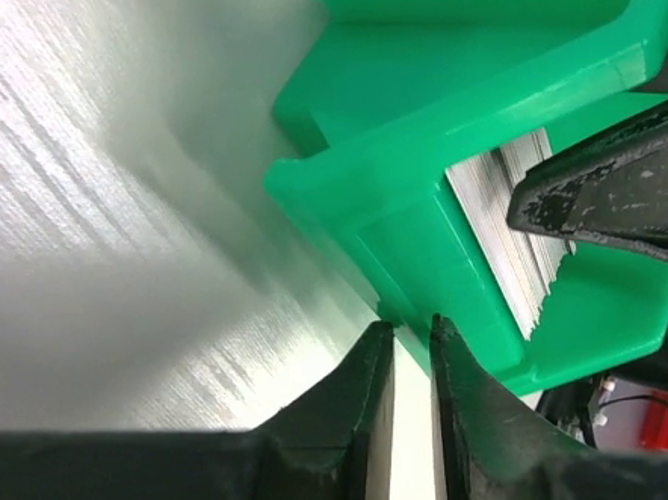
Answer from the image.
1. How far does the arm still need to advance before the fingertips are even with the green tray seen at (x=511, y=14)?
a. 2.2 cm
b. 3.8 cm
a
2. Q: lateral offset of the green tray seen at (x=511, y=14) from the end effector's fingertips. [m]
0.018 m right
